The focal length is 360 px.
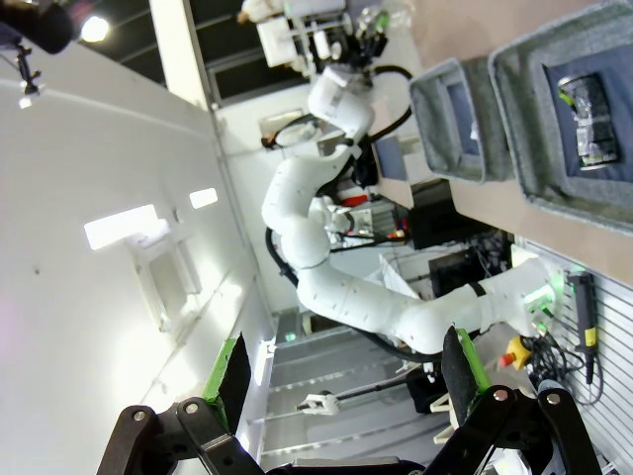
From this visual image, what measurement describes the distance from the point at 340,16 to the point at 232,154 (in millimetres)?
2878

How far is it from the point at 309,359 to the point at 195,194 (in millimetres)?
2640

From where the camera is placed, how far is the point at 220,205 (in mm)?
5065

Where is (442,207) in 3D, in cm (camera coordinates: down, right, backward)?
(-20.3, 67.1, -182.4)

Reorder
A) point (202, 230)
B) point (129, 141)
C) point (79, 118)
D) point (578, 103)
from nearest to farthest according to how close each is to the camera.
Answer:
1. point (578, 103)
2. point (79, 118)
3. point (129, 141)
4. point (202, 230)

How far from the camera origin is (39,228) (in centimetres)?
152.1

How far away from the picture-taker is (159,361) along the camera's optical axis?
2369 millimetres

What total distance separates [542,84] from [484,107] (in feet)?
0.389

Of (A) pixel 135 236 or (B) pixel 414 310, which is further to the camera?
(A) pixel 135 236

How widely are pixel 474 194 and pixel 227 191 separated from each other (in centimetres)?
525.4

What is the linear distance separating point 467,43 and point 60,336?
2.006 m

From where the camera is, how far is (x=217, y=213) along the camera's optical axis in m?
4.827

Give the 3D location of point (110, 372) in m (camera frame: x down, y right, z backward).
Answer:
(0.732, -1.183, -1.789)

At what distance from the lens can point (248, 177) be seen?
5985 mm

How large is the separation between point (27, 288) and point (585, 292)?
2061 mm

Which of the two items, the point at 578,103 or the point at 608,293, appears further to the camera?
the point at 608,293

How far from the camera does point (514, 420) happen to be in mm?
87

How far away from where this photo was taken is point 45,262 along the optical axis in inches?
59.52

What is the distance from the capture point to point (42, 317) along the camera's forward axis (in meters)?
1.391

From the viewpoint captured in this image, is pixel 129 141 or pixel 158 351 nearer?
pixel 158 351

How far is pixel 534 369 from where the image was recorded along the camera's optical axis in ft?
2.820

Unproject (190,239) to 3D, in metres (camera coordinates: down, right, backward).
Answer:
(-0.064, -1.297, -3.656)

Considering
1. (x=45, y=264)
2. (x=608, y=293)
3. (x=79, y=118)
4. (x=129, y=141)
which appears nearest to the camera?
(x=608, y=293)
